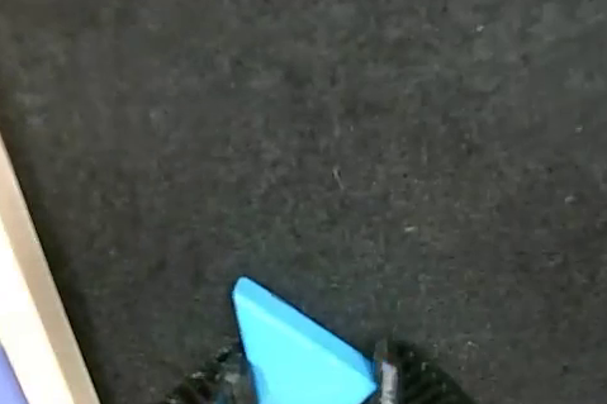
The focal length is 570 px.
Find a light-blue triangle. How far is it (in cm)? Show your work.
Position in the image: (313, 379)
Opposite edges: (253, 379), (362, 354)
Apparent size = sqrt((362 - 253)^2 + (379 - 354)^2) = 112 px
Physical size: about 2.5 cm
Distance = focal length * physical size / apparent size = 570 * 2.5 / 112 = 12.7 cm
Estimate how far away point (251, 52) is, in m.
0.098
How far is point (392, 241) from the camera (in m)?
0.117
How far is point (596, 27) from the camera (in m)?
0.099
